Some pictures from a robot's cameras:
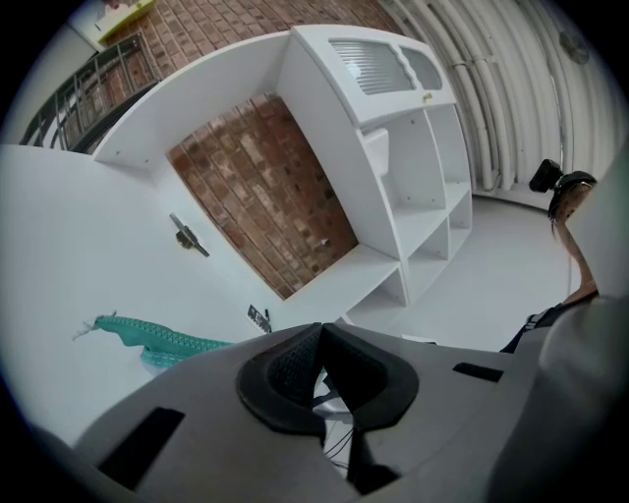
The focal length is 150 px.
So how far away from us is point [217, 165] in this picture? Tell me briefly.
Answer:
Estimated at 42.5 cm.
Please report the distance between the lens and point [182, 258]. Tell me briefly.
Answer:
I'd say 30.4 cm.
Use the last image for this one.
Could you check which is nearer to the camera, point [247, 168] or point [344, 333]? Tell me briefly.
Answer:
Point [344, 333] is closest.
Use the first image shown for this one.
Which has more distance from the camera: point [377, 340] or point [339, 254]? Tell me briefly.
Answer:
Point [339, 254] sits farther back.
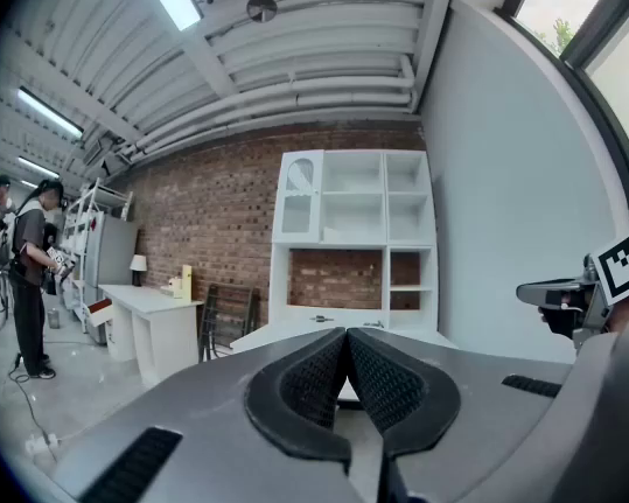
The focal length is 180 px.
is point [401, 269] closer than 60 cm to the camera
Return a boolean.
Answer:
false
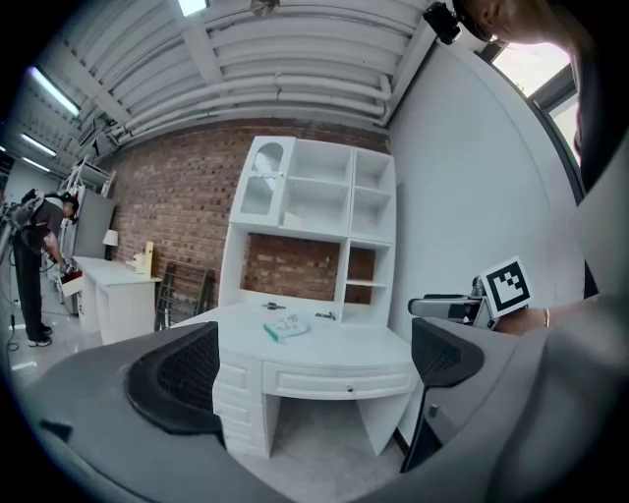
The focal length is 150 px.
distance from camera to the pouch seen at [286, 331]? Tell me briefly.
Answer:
Close to 58.8 cm.
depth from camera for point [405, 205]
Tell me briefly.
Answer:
Point [405, 205] sits about 105.8 cm away.
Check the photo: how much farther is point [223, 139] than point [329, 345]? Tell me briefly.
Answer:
Point [223, 139] is 62.9 cm farther back.
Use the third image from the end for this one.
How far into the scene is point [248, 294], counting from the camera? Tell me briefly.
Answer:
Approximately 52.5 cm.
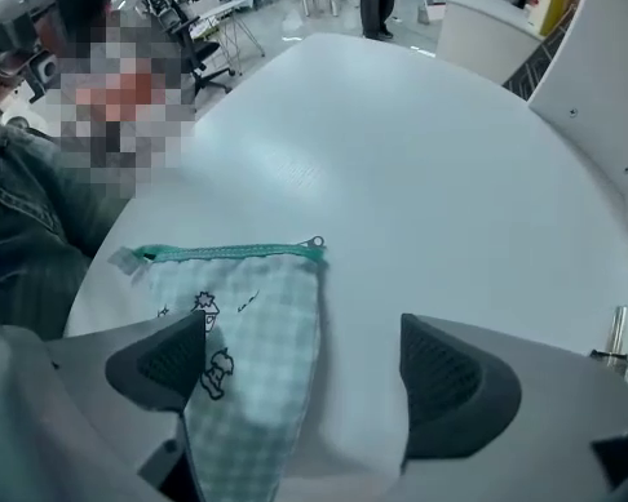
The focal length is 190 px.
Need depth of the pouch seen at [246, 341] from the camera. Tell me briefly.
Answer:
9.3 cm.
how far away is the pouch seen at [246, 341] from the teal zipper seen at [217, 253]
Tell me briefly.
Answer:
About 6.6 cm apart.
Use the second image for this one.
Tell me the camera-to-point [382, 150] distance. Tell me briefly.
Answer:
Close to 102.9 cm.
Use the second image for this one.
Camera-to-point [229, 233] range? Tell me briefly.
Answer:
I'd estimate 158.1 cm.
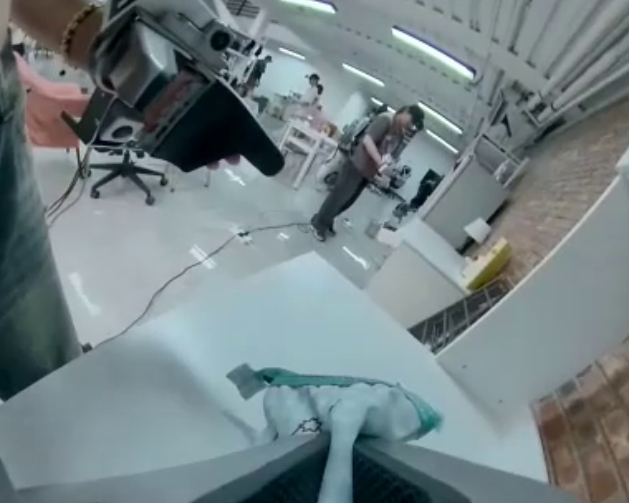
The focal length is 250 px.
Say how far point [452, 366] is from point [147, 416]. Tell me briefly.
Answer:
The distance is about 52.9 cm.
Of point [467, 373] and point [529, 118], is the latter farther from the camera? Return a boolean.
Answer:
true
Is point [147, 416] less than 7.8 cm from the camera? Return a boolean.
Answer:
false
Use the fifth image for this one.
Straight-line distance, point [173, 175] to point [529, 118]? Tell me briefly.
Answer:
394.3 cm
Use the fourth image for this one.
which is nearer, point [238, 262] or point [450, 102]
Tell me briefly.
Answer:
The closer one is point [238, 262].
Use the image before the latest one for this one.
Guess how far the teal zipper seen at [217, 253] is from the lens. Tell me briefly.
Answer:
About 12.9 cm from the camera.
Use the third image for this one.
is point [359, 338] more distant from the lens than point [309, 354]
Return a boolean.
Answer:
true
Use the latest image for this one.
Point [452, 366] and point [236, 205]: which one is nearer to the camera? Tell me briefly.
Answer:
That's point [452, 366].
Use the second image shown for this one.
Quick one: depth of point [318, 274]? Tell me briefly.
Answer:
Its depth is about 134.5 cm.
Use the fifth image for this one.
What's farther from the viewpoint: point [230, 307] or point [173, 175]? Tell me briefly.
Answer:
Point [173, 175], it's more distant.
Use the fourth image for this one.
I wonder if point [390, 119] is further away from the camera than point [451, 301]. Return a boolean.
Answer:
true
